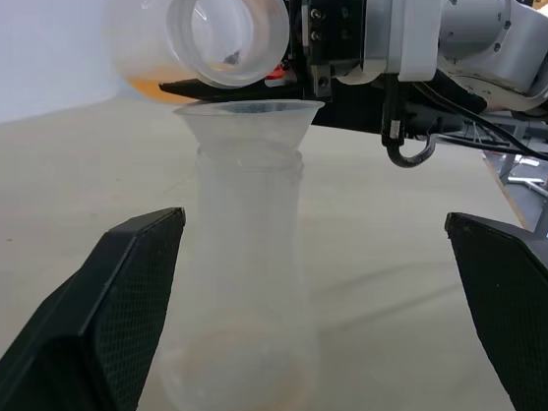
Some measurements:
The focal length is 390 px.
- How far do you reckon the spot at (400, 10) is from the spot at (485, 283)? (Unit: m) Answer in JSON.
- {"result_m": 0.120}
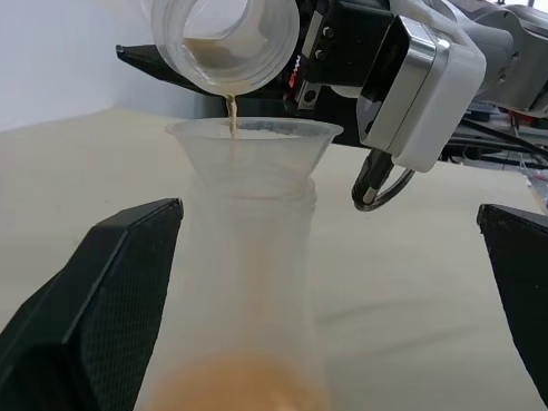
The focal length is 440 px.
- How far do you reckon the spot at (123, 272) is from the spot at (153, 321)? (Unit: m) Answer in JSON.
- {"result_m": 0.017}
